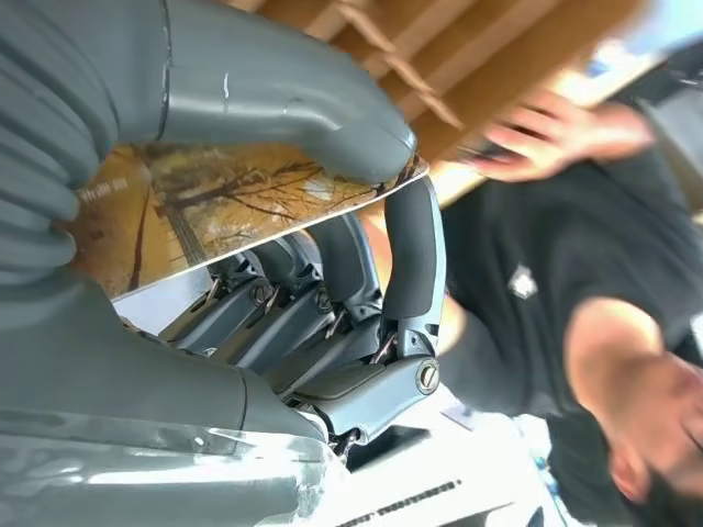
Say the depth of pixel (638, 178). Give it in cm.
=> About 57.0 cm.
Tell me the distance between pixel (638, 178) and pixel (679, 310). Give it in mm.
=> Around 172 mm, point to point.
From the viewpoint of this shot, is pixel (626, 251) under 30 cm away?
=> No.
